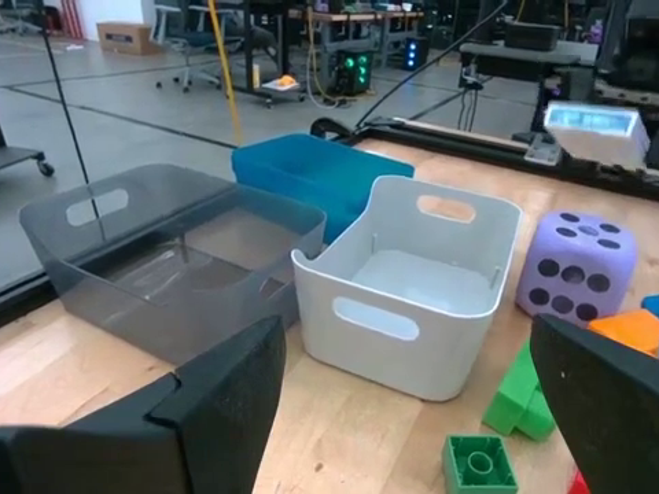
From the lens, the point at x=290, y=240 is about 39.0 cm away.
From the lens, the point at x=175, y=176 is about 42.5 cm away.
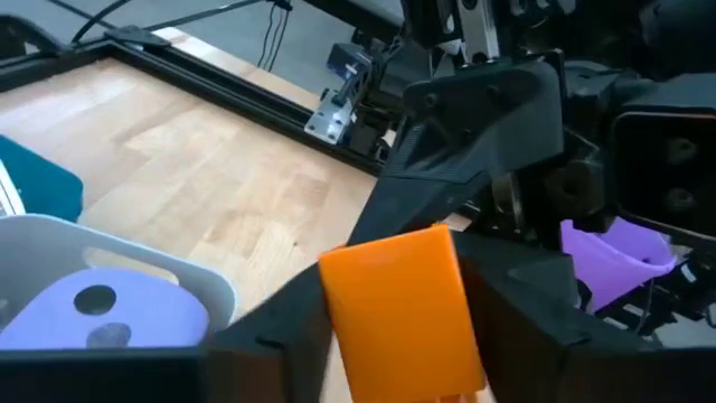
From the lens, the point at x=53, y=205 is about 24.8 cm away.
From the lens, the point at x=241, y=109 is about 51.3 cm away.
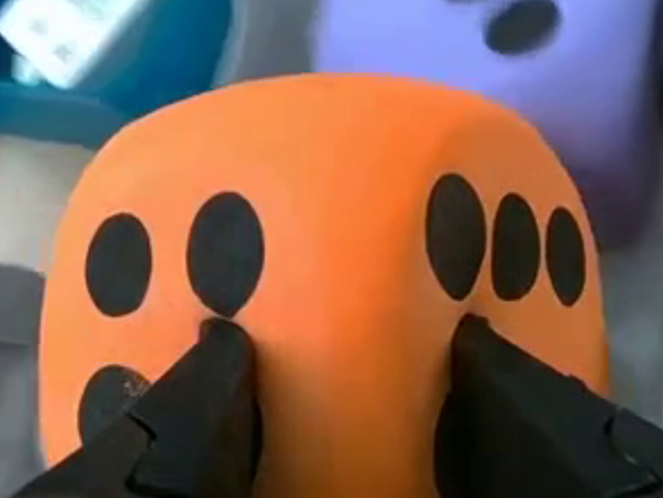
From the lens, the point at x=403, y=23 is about 17.3 cm away.
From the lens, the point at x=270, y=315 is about 9.1 cm away.
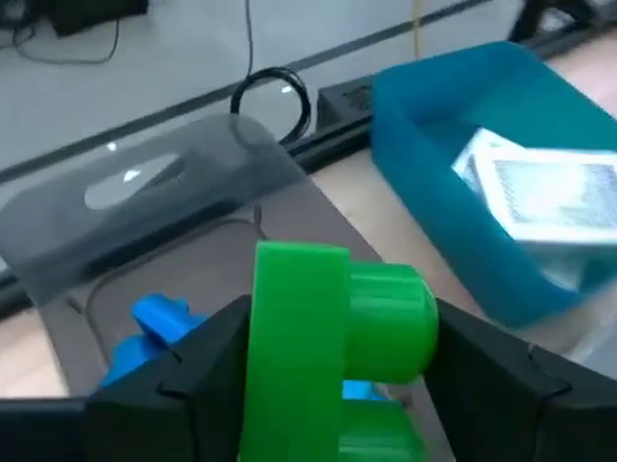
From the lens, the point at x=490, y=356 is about 7.1 cm away.
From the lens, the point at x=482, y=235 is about 22.8 cm away.
